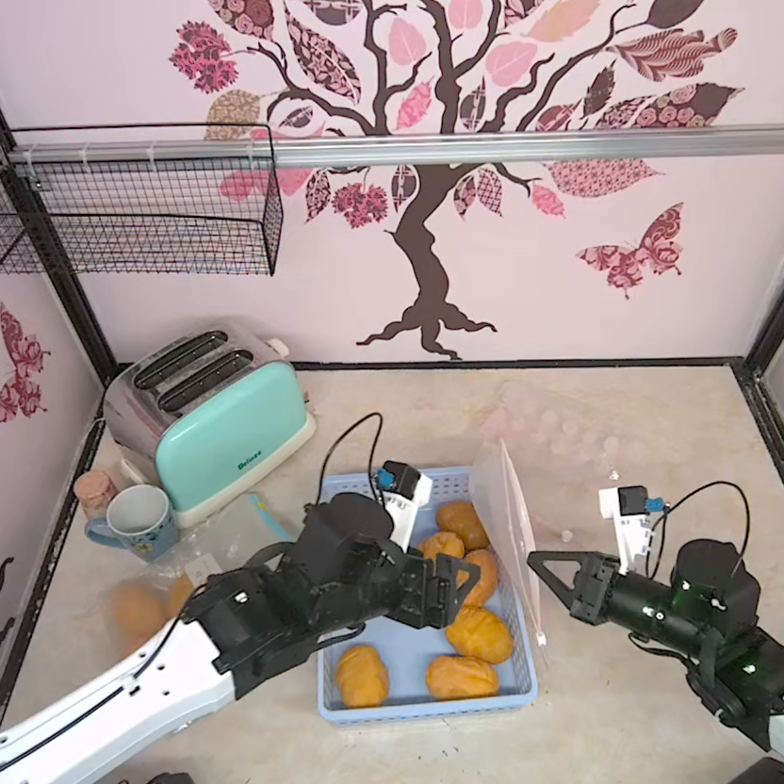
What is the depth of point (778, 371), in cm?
124.2
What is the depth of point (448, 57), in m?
0.870
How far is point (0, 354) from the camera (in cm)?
97.1
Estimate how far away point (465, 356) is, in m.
1.269
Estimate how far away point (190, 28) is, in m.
0.837
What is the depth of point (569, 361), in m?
1.277
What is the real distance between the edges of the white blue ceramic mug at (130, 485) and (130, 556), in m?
0.097
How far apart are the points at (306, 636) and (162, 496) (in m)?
0.500
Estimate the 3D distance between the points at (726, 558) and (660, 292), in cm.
68.4
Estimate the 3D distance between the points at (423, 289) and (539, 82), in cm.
37.4
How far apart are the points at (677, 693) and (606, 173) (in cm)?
72.9
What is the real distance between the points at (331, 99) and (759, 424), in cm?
86.2
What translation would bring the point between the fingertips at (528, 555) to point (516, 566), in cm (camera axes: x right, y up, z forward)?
-1.3, -1.2, -0.1
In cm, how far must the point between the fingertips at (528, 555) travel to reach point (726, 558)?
21.3
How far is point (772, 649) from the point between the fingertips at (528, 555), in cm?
24.9
